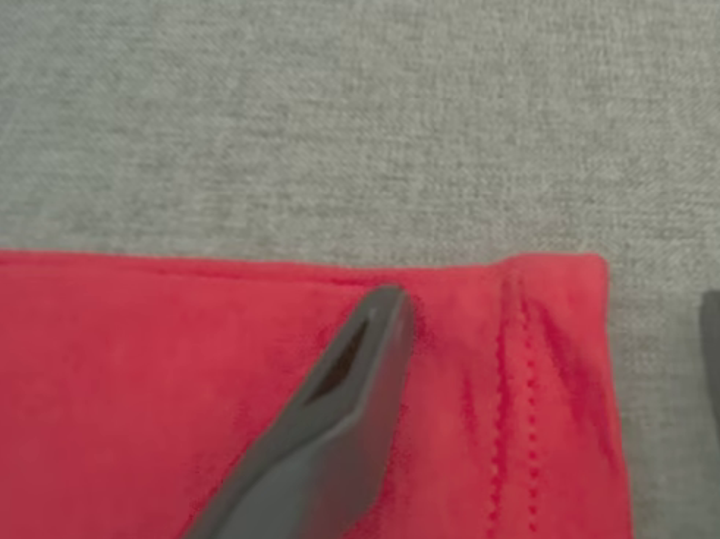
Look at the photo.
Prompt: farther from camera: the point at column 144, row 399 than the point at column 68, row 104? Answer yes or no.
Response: no

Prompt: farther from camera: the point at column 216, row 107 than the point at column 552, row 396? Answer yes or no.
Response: yes

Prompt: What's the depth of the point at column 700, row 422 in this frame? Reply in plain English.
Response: Close to 94 millimetres.

